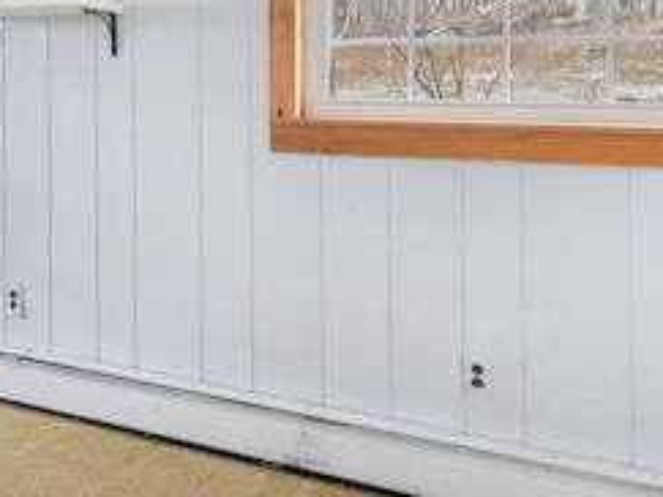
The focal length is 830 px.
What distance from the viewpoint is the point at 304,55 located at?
2.60 m

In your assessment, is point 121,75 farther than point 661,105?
Yes

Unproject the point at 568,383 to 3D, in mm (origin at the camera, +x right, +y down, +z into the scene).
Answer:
(621, 354, 2456)

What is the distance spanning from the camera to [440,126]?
2.46 m

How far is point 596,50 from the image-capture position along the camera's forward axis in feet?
7.87

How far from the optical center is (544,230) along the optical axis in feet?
7.97

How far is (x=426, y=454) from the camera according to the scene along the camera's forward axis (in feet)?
8.23

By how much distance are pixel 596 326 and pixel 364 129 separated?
83 centimetres

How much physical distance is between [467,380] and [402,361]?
0.19 metres

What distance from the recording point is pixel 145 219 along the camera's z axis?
9.24ft

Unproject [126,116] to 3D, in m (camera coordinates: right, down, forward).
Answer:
(-0.72, -0.46, 2.80)

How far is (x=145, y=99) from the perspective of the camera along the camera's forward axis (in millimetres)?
2765

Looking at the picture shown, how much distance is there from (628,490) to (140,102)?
6.00ft

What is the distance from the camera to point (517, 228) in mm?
2451

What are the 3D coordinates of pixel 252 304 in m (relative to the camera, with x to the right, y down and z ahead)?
(-0.27, 0.18, 2.73)

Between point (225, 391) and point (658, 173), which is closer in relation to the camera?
point (658, 173)

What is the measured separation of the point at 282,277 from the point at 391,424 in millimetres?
544

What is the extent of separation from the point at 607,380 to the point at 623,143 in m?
0.64

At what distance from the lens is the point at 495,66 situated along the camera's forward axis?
8.14 ft

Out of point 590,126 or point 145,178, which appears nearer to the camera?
point 590,126

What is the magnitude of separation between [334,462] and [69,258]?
1.17 metres
